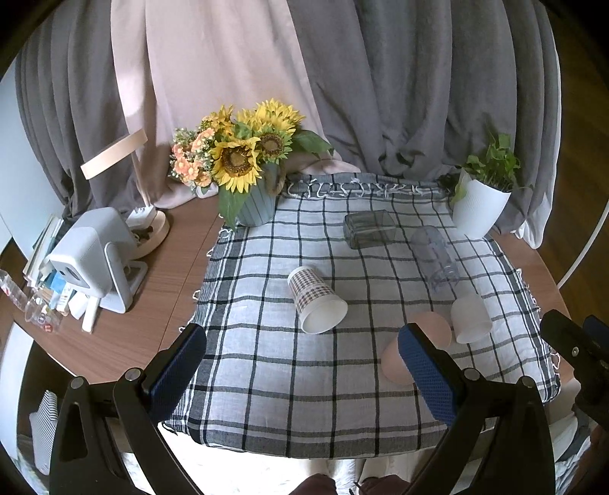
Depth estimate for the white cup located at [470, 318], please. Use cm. 27.7
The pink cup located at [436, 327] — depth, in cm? 22.2
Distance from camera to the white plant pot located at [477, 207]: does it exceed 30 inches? no
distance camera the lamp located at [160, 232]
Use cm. 51.0
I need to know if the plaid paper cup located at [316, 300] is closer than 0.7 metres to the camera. yes
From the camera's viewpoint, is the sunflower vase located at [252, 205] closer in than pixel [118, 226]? no
